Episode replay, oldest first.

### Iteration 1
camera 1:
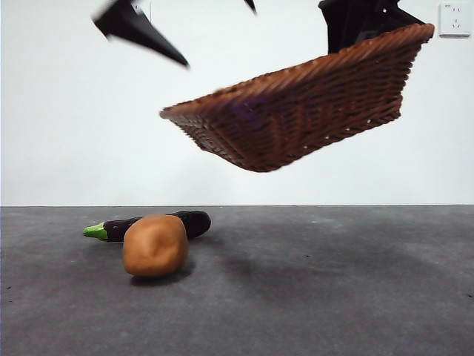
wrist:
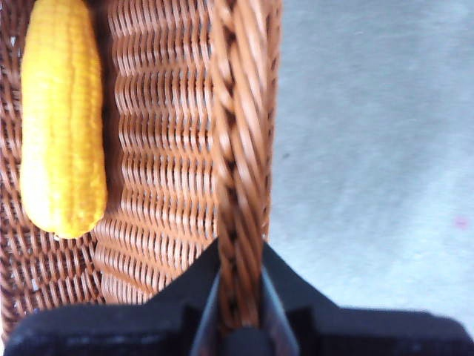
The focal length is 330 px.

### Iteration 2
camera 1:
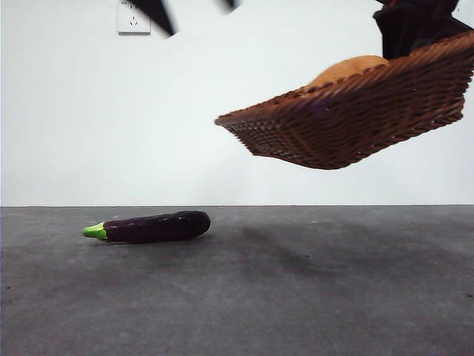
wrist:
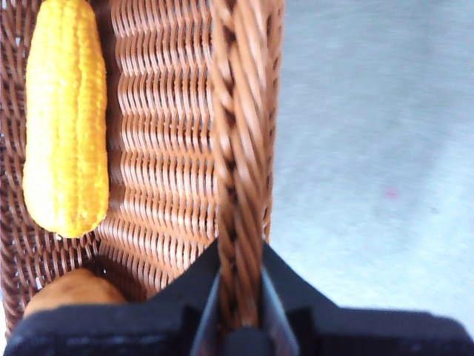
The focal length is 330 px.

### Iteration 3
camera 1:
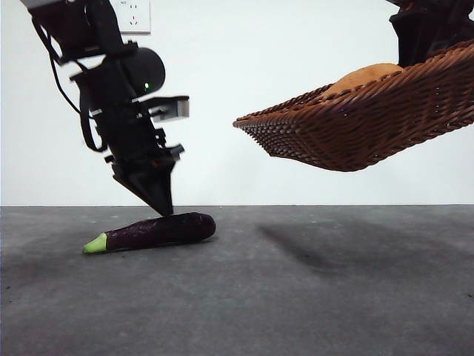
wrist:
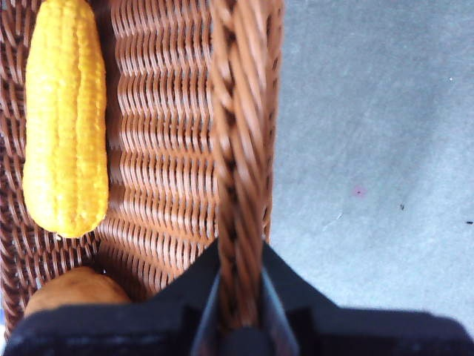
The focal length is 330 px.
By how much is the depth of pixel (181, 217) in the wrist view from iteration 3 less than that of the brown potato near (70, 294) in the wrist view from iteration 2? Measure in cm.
3.0cm
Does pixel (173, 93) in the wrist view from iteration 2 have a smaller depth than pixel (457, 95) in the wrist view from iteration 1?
yep
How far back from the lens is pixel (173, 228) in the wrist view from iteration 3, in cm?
around 19.2cm
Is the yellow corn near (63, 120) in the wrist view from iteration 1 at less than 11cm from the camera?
nope
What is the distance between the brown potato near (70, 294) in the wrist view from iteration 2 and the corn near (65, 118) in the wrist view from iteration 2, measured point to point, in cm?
around 11.3cm
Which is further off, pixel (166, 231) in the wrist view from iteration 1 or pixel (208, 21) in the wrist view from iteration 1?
pixel (166, 231) in the wrist view from iteration 1
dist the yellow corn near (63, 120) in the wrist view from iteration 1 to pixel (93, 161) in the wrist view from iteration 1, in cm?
around 2.9cm
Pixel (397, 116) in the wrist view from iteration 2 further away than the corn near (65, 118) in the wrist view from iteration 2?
yep
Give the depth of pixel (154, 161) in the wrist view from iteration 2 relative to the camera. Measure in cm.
around 19.5cm
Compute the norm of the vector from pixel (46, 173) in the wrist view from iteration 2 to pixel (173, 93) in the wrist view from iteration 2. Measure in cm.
around 8.6cm
